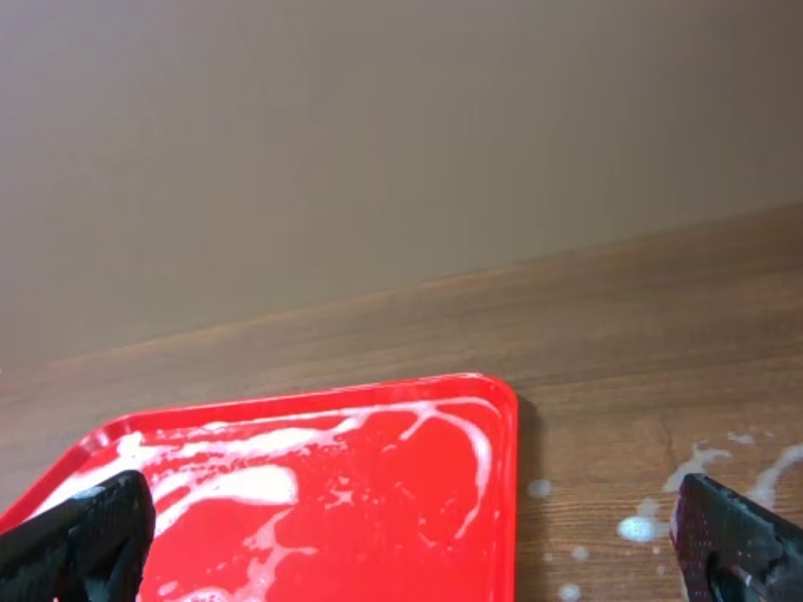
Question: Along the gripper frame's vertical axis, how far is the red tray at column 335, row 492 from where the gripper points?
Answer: down 0.201 m

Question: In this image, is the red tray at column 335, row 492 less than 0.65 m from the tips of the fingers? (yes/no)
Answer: yes

